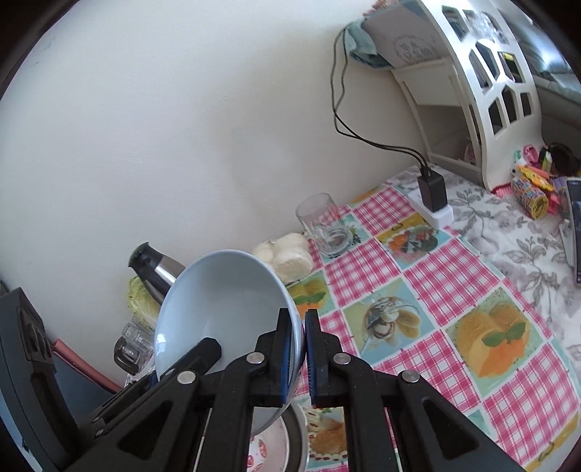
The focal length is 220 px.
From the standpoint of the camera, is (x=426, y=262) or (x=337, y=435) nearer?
(x=337, y=435)

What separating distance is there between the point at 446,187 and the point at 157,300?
759 mm

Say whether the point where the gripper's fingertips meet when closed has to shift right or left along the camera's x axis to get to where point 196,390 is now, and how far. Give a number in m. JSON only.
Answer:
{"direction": "left", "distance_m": 0.033}

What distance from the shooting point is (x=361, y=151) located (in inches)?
21.89

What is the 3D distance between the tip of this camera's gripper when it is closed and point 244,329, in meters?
0.041

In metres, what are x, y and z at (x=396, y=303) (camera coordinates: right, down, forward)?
(0.159, 0.074, 0.318)

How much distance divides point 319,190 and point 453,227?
0.374 metres

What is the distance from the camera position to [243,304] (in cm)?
15.0

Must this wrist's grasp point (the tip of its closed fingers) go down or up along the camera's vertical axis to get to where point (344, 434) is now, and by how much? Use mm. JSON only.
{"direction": "down", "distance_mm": 196}

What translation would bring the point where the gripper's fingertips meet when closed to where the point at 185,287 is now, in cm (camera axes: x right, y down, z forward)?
(-8.1, -1.4, 2.0)

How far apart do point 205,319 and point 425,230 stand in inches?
15.83

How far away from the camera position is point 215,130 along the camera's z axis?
1.558 ft

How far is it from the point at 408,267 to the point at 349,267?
11.8 centimetres

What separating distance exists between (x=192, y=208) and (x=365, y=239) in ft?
1.527

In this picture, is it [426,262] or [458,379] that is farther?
[426,262]

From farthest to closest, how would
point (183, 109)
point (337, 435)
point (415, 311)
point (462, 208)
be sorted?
point (183, 109) > point (462, 208) > point (415, 311) > point (337, 435)

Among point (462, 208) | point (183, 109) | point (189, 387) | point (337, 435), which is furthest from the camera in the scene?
point (183, 109)

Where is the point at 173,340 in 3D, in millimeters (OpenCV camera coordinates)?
(-88, 62, 137)

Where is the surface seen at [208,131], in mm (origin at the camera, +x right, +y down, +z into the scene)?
(-219, -317, 472)

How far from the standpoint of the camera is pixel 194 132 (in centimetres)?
46.5

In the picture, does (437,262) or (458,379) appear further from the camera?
(437,262)

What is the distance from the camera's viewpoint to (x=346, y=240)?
0.468m

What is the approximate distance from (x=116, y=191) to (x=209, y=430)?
0.725 metres

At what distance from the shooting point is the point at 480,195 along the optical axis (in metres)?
0.335

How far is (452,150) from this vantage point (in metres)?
0.531

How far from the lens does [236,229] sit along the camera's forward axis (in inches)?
24.90

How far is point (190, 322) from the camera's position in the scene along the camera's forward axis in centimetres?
15.0
